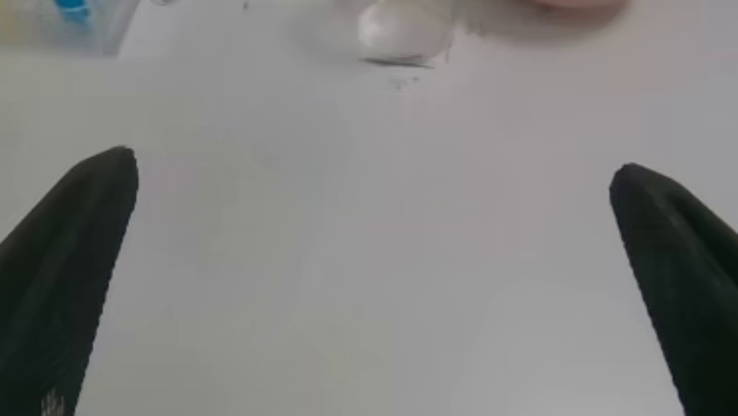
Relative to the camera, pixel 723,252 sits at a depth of 9.6 centimeters.
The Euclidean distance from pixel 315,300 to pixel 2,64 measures 29.1 centimeters.
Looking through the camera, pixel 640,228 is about 11.3 centimeters away.
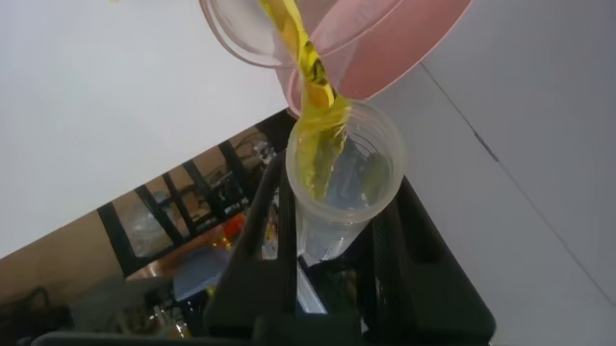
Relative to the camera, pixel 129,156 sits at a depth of 28.9 centimeters.
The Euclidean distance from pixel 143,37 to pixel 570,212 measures 42.5 centimeters.
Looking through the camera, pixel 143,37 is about 18.8 centimeters away.
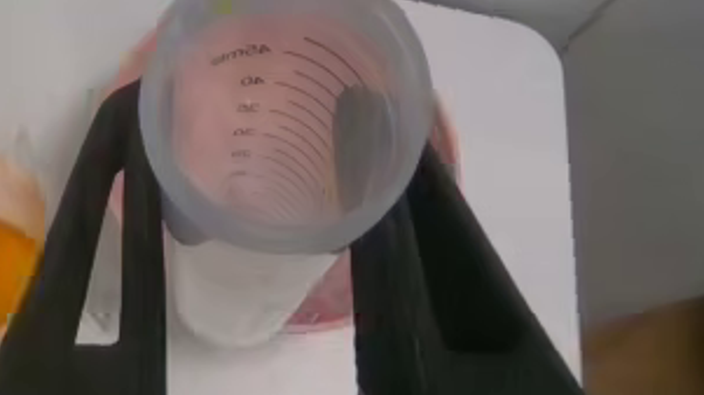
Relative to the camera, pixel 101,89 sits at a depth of 36.7 centimeters.
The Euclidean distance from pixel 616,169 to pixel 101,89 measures 44.6 centimeters.
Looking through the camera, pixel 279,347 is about 35.5 centimeters away.
